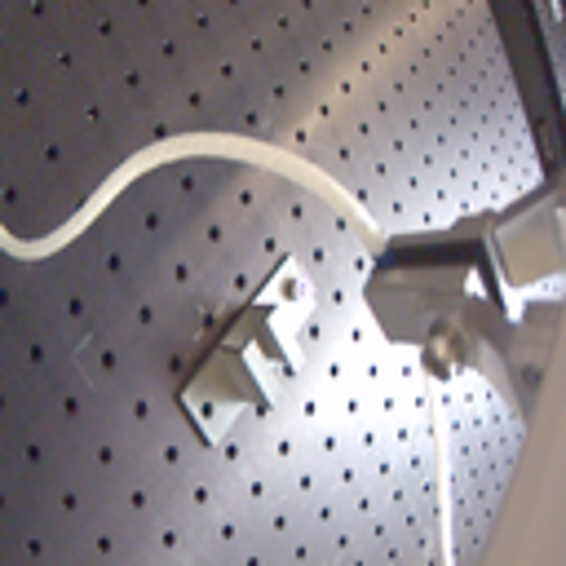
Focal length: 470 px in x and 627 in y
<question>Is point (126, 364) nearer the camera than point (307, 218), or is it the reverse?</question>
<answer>Point (126, 364) is the nearer one.</answer>
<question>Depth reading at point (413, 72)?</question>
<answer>0.329 metres, roughly.</answer>
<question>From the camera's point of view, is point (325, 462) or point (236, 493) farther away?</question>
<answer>Point (325, 462) is further away.</answer>
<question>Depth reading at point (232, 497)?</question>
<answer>About 0.232 metres.</answer>
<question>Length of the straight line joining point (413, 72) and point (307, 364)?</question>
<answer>0.188 metres or so.</answer>
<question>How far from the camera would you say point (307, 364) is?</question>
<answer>The camera is 0.261 metres from point (307, 364).</answer>
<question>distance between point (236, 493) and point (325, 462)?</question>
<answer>I get 0.060 metres.</answer>
